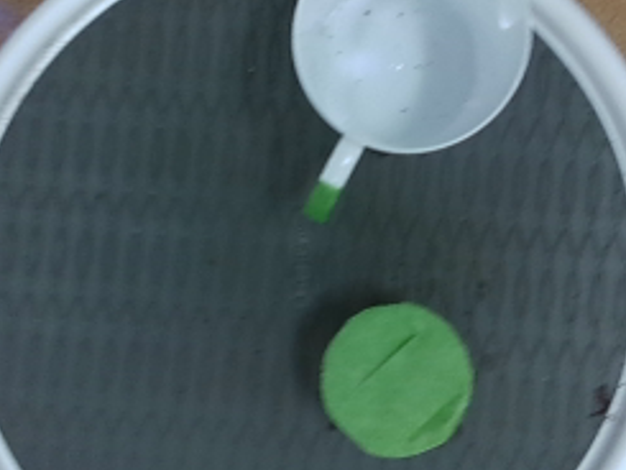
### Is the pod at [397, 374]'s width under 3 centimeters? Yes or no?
no

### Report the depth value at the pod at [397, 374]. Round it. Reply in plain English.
The estimated depth of the pod at [397, 374] from the camera is 28 centimeters.

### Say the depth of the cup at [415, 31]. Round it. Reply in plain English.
The cup at [415, 31] lies at roughly 31 centimeters from the camera.

